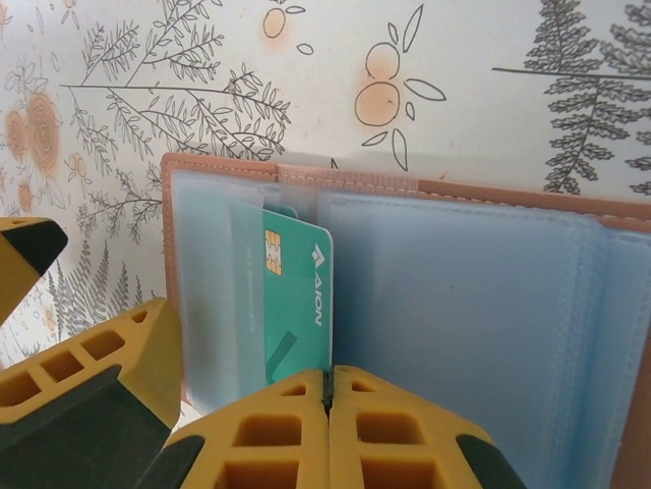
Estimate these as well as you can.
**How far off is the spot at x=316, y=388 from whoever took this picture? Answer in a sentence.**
The spot at x=316, y=388 sits about 3.1 in away.

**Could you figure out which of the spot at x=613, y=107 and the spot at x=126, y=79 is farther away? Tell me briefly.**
The spot at x=126, y=79, I'd say.

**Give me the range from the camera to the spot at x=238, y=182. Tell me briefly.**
About 5.1 in from the camera.

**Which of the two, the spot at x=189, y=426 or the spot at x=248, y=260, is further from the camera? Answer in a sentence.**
The spot at x=248, y=260 is farther.

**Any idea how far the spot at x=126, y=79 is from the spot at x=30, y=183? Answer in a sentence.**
I get 5.3 in.

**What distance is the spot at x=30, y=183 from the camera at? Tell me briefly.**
9.8 in from the camera.

